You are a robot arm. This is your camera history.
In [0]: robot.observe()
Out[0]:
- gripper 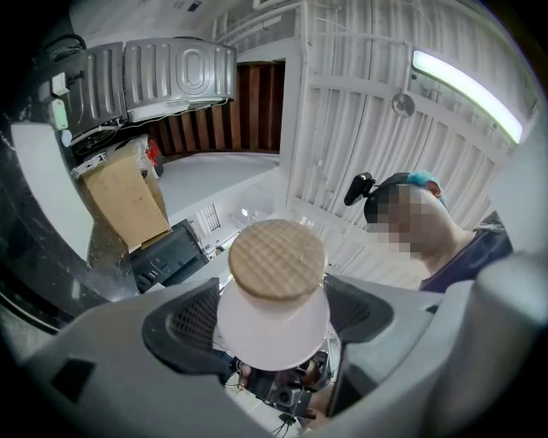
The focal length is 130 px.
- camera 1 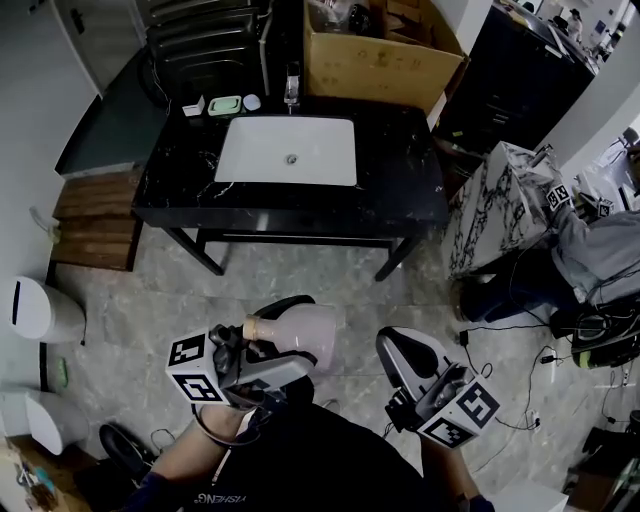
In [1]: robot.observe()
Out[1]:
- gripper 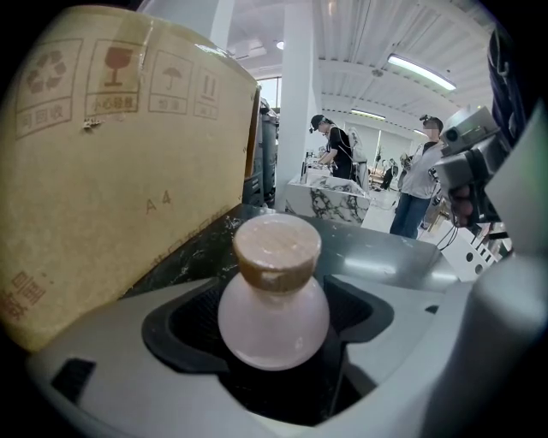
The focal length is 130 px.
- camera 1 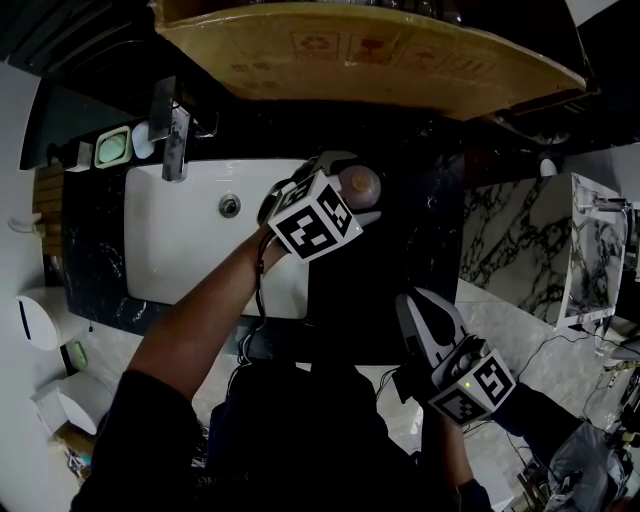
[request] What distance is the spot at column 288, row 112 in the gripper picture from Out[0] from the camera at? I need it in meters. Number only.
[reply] 1.28
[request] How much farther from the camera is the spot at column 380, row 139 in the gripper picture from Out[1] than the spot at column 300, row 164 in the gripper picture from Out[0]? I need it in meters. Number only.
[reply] 2.05
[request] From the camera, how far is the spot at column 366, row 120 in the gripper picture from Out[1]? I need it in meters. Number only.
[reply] 3.67
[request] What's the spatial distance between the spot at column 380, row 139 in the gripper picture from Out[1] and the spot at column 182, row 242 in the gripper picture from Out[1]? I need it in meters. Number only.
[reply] 6.41
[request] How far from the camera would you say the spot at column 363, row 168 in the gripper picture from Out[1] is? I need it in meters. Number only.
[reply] 1.56
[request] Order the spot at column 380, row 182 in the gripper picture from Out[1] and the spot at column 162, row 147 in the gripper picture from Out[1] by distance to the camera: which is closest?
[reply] spot at column 162, row 147 in the gripper picture from Out[1]
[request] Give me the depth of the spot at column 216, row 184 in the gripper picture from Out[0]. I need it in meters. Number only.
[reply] 1.30
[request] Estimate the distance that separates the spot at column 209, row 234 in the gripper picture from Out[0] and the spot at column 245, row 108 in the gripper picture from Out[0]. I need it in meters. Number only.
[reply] 5.71
